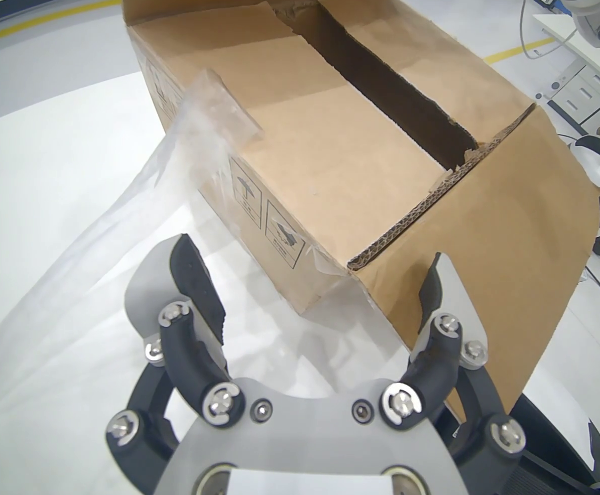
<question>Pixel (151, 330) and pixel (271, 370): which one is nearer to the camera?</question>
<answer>pixel (151, 330)</answer>
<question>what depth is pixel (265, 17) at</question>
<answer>19.0 cm</answer>
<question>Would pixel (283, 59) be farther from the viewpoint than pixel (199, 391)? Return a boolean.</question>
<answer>true</answer>
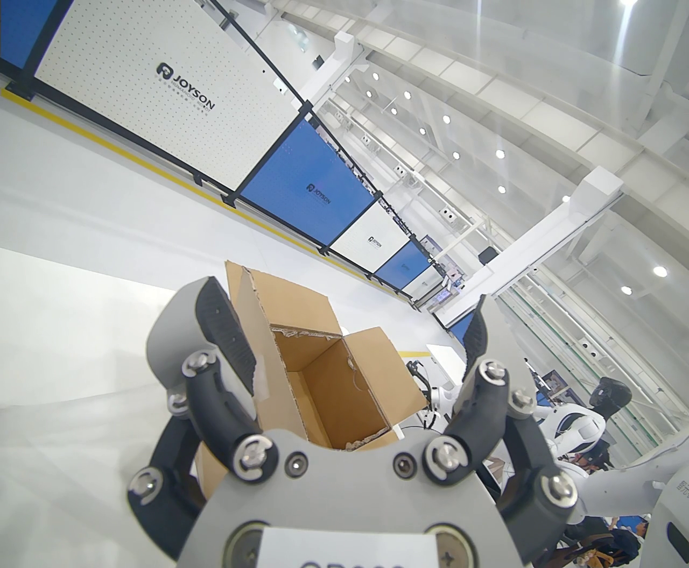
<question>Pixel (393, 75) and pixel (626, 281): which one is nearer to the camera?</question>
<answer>pixel (626, 281)</answer>
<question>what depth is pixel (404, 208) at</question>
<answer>683.3 cm</answer>
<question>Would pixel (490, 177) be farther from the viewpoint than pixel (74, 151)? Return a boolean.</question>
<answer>true</answer>
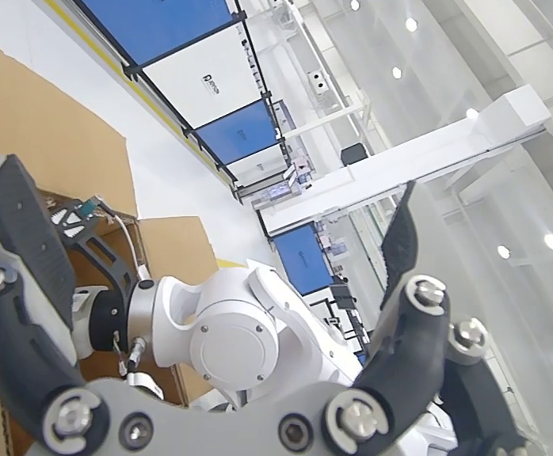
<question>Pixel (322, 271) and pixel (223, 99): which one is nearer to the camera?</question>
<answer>pixel (223, 99)</answer>
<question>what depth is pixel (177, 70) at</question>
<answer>321.0 cm</answer>
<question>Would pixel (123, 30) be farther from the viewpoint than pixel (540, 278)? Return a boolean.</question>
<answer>false</answer>
